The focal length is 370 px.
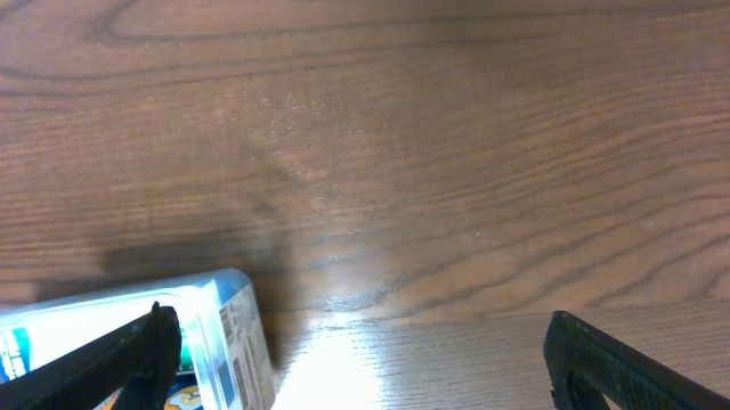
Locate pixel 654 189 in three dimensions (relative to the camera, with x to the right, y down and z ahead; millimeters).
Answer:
(195, -9, 245)

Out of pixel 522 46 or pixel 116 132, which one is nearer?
pixel 522 46

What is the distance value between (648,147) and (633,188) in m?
0.029

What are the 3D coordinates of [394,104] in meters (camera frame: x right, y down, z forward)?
(0.023, -0.069, 0.257)

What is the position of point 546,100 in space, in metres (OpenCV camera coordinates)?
(0.125, -0.069, 0.248)

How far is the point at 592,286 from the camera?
0.252m

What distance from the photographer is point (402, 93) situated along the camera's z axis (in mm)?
256

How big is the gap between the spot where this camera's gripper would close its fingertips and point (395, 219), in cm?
17.1

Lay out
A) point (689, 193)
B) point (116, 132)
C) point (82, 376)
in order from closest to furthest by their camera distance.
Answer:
1. point (82, 376)
2. point (689, 193)
3. point (116, 132)

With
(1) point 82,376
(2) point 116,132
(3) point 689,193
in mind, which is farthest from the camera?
(2) point 116,132

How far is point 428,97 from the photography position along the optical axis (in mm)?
255

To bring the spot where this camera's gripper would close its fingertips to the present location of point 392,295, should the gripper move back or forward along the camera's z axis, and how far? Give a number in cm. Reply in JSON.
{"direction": "forward", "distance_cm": 17.1}

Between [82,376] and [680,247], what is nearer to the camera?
[82,376]

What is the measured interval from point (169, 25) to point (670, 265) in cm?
38.9

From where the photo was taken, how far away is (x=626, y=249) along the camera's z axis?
0.816 feet

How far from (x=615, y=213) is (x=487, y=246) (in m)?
0.087

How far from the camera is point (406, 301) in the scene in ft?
0.869

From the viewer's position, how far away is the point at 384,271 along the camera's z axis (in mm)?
265

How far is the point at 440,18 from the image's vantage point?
0.251 meters

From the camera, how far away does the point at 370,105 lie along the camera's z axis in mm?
259

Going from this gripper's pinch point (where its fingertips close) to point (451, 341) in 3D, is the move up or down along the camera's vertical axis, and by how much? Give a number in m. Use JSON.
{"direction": "down", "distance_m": 0.064}

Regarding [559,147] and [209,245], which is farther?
[209,245]

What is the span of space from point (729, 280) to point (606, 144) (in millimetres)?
121

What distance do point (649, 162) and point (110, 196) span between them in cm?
38.7

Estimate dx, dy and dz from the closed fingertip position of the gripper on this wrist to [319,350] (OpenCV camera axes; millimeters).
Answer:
(-31, 74, 179)

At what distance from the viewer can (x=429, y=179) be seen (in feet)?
0.847

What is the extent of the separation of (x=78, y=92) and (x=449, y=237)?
0.298 metres
